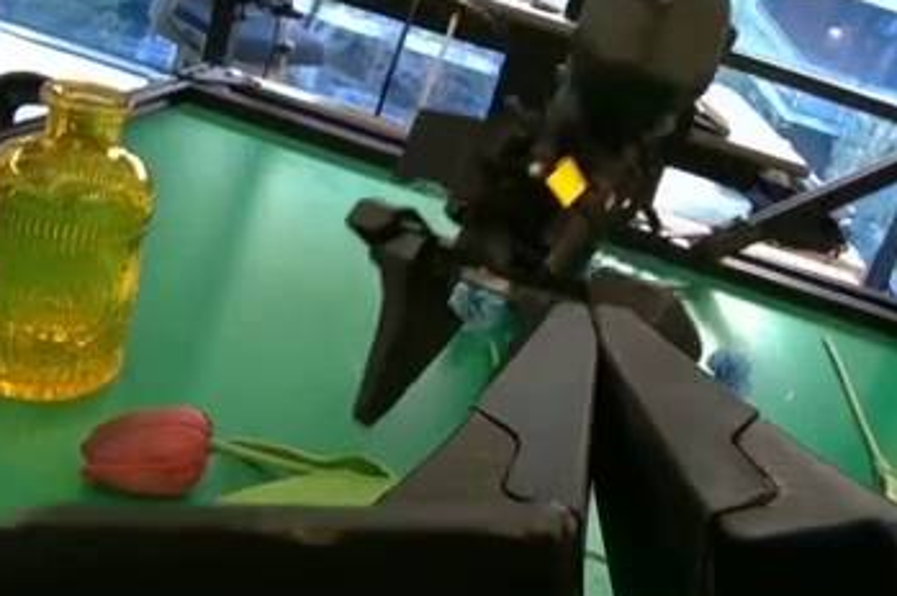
To line up with the yellow vase, the gripper must shift left.
